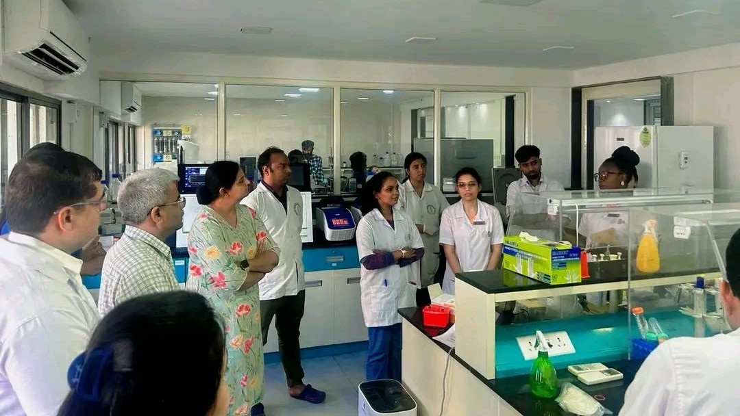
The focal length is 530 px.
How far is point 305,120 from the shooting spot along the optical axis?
5637mm

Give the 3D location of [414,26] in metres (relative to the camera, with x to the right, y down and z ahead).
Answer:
(0.29, -1.20, 3.48)

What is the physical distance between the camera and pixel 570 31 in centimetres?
364

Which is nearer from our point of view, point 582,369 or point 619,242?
point 582,369

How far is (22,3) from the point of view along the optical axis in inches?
92.4

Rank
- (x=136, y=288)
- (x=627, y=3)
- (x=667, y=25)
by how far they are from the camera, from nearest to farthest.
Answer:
(x=136, y=288)
(x=627, y=3)
(x=667, y=25)

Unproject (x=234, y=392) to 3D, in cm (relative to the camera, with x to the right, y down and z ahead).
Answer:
(-59, 80, 229)

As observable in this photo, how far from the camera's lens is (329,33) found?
370 centimetres

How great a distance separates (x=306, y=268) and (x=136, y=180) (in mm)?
2331

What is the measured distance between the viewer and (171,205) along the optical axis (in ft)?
5.91

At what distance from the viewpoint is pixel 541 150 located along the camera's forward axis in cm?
551

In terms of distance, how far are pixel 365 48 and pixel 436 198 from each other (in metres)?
1.32

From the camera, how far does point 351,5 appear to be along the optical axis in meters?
2.99

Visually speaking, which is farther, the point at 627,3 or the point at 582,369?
the point at 627,3

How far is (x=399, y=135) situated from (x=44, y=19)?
400 centimetres

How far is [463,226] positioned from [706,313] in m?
1.73

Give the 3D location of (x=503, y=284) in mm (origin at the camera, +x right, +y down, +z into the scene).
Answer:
(452, 260, 1790)

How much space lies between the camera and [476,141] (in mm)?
5445

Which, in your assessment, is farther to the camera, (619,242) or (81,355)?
(619,242)

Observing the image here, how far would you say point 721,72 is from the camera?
430 centimetres

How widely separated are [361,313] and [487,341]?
2511 mm

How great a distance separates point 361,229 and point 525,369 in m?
1.45

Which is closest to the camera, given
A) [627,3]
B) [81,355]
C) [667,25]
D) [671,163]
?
[81,355]
